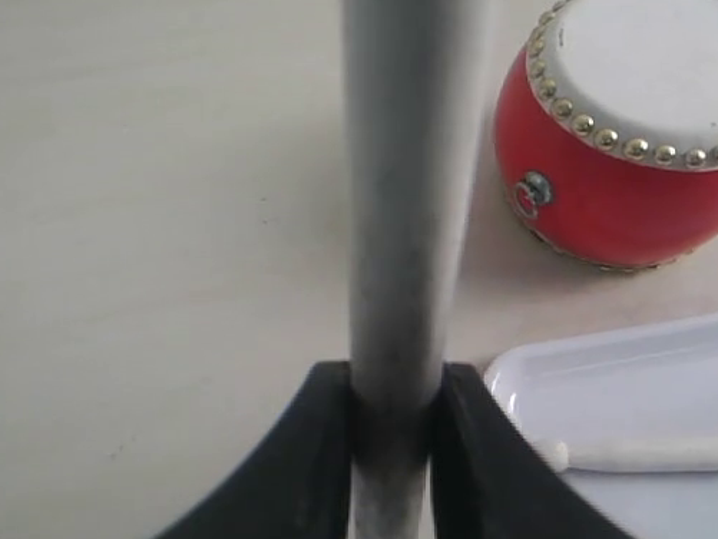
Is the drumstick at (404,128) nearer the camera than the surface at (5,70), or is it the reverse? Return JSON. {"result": "drumstick at (404,128)"}
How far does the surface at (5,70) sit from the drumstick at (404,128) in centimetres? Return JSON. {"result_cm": 49.9}
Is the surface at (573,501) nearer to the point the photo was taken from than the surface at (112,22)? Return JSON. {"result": true}
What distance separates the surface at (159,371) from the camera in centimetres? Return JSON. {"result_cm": 36.5}
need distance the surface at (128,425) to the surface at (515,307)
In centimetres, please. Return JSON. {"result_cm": 20.4}
